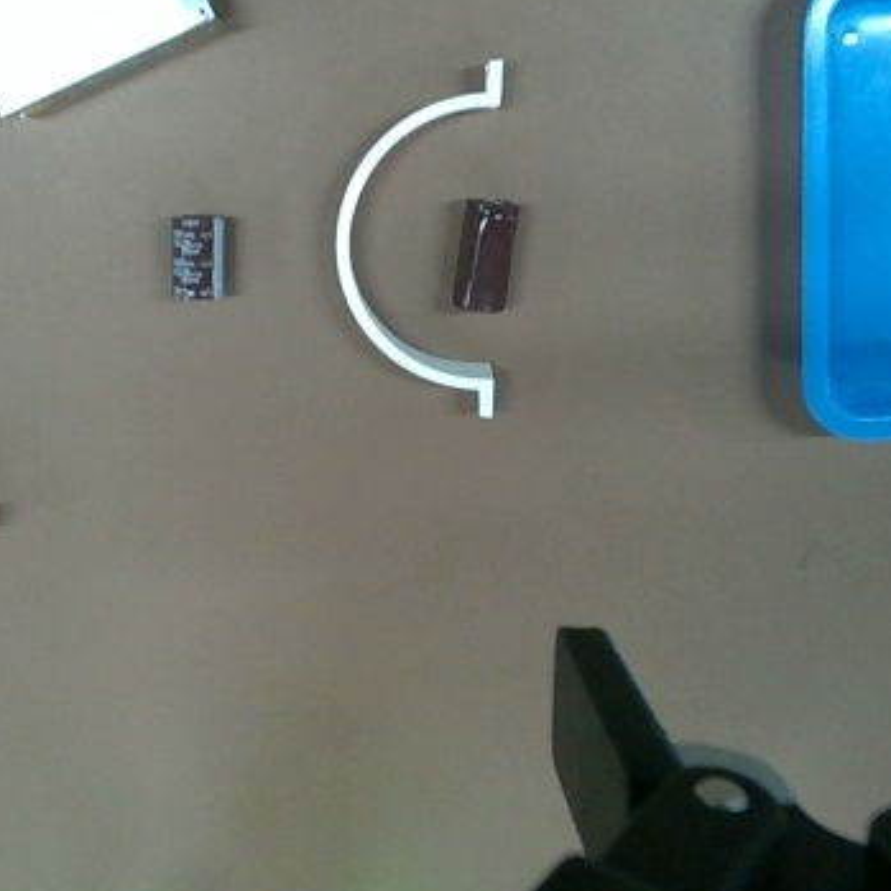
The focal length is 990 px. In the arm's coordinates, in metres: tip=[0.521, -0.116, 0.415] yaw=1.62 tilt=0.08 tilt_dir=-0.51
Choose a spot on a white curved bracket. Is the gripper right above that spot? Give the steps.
White curved bracket: at (460, 374)
Where the gripper would land: (336, 301)
Error right in the image: about 0.070 m
Error up in the image: about -0.040 m
Image right, in the arm's axes = (cos(yaw), sin(yaw)) = (cos(1.62), sin(1.62)) = (-0.049, 0.999)
Image up, in the arm's axes = (-sin(yaw), cos(yaw)) = (-0.999, -0.049)
Move = error right * image right + error up * image up = 0.070 * (-0.049, 0.999) + (-0.040) * (-0.999, -0.049) = (0.037, 0.072) m
Goal = tip + move = (0.521, -0.116) + (0.037, 0.072) = (0.558, -0.044) m
Distance to move = sqrt(0.037^2 + 0.072^2) = 0.081 m
Lined up (within 0.02 m)? 0.081 >= 0.02, so no
